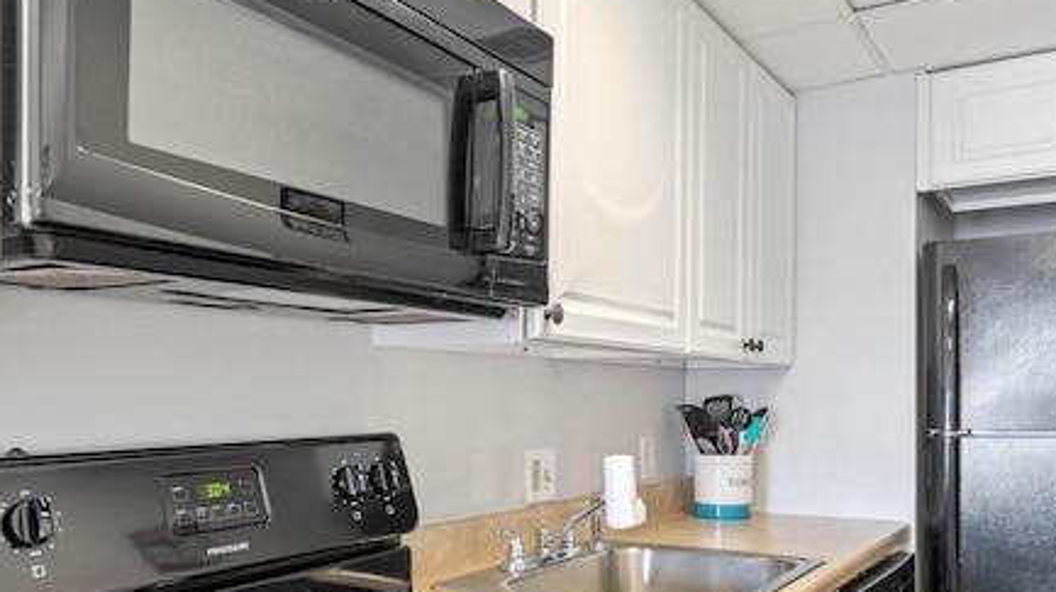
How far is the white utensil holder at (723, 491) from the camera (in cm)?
252.0
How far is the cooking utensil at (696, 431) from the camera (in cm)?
259.2
